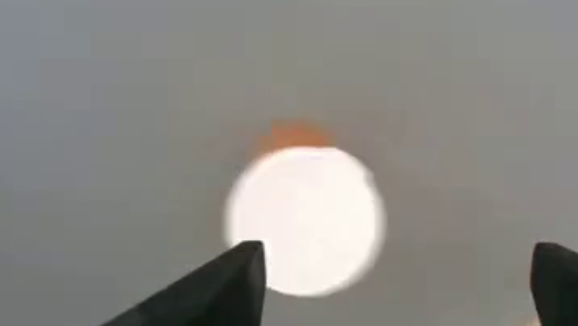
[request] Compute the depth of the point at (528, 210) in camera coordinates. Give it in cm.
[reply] 21.9 cm
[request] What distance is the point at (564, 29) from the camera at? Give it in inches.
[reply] 7.8 in
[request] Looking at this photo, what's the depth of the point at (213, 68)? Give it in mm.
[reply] 183 mm
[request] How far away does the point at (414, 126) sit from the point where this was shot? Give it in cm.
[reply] 20.1 cm
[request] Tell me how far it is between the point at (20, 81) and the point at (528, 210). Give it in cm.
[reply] 20.1 cm
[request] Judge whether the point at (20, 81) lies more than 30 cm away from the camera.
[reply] no
